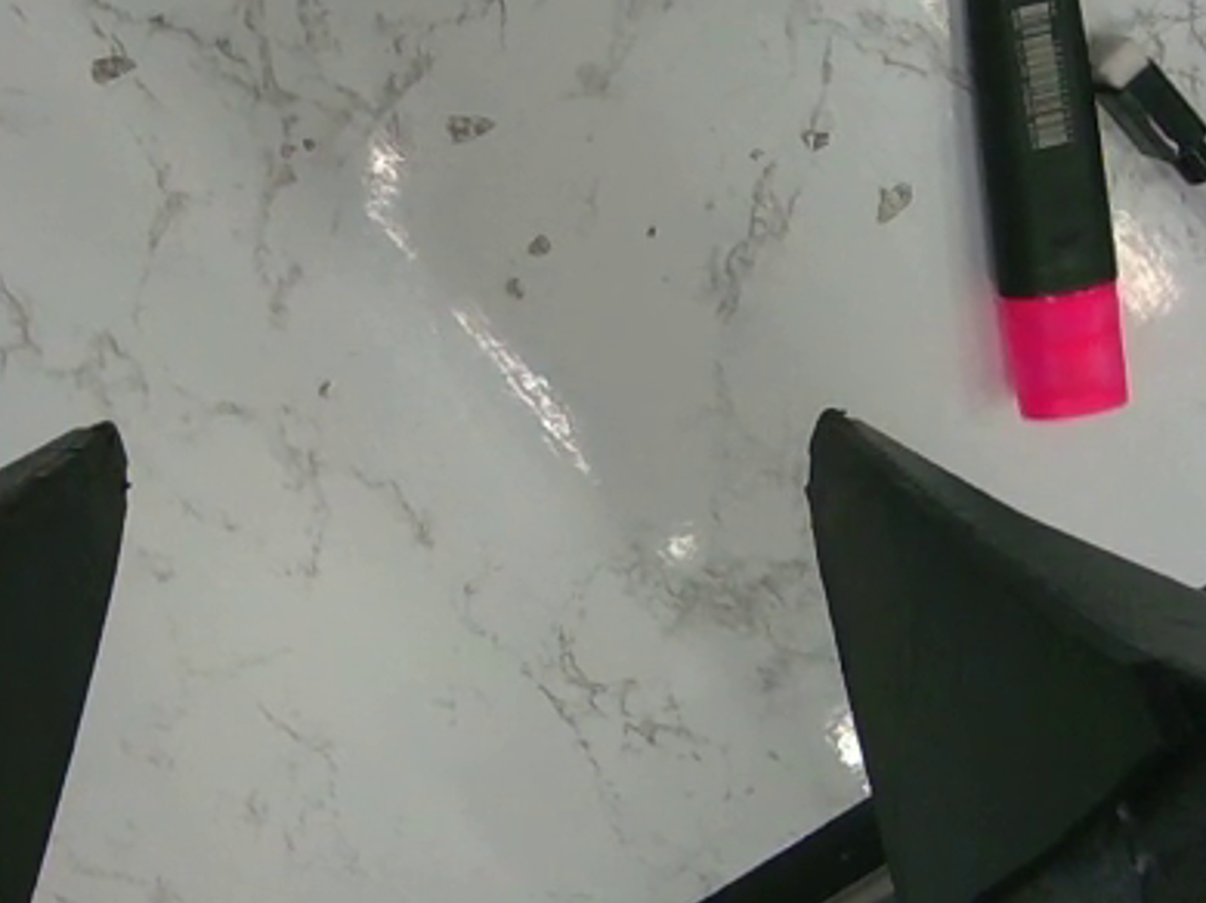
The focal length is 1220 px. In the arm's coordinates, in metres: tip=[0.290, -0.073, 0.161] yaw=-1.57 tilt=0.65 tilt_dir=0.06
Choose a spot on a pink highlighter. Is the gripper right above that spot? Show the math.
Pink highlighter: pixel (1025, 26)
Where the gripper would land: (496, 231)
Error right in the picture ≈ 0.119 m
Error up in the picture ≈ 0.049 m
Picture right, in the arm's axes = (cos(yaw), sin(yaw)) = (cos(-1.57), sin(-1.57)) = (0.001, -1.000)
Picture up, in the arm's axes = (-sin(yaw), cos(yaw)) = (1.000, 0.001)
Move = error right × picture right + error up × picture up = 0.119 × (0.001, -1.000) + 0.049 × (1.000, 0.001) = (0.049, -0.119) m
New position = tip + move = (0.290, -0.073) + (0.049, -0.119) = (0.339, -0.192) m
Distance to move = √(0.049² + (-0.119)²) = 0.129 m
Lined up (within 0.02 m)? 0.129 ≥ 0.02, so no
